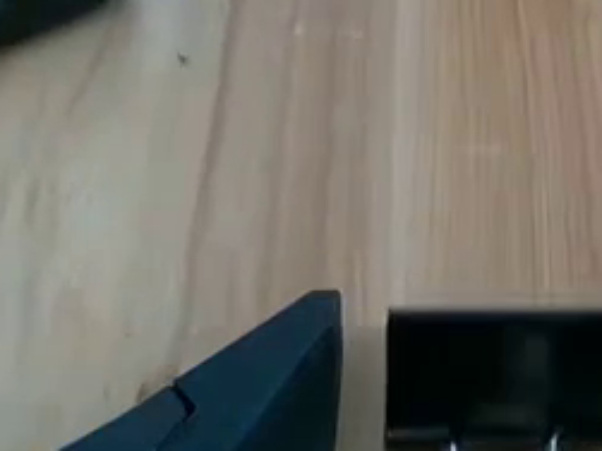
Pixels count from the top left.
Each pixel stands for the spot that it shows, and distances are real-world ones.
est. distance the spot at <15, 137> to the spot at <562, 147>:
10 cm.
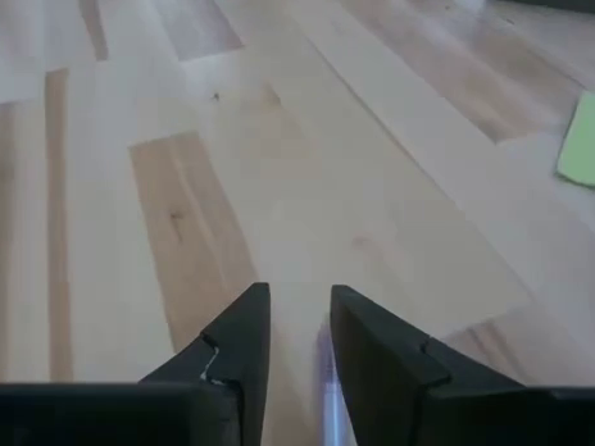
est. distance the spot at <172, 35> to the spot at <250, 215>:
18 cm.
